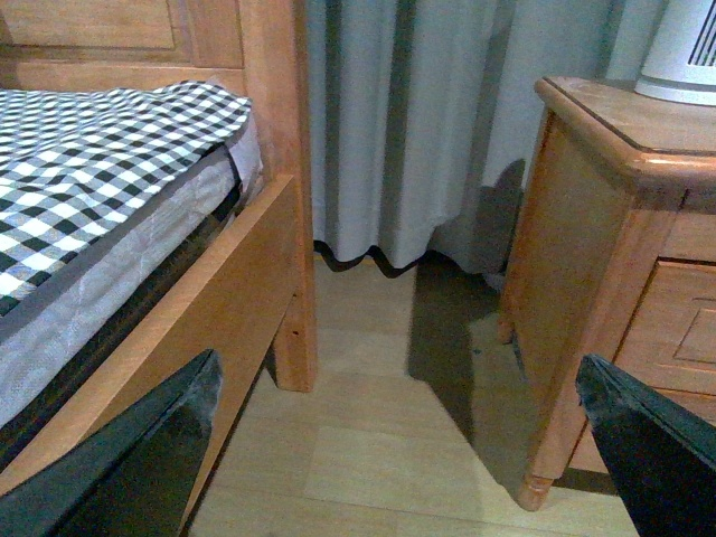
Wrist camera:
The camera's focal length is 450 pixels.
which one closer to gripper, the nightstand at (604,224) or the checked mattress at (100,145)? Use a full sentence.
Of the nightstand at (604,224) and the checked mattress at (100,145), the manipulator's fingertips sit nearer to the checked mattress.
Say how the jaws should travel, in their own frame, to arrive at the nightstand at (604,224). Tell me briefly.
Move 22.3 cm right, 9.7 cm down and 30.5 cm forward.
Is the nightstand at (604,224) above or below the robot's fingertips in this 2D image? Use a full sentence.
In the 2D image, the nightstand at (604,224) is above the robot's fingertips.
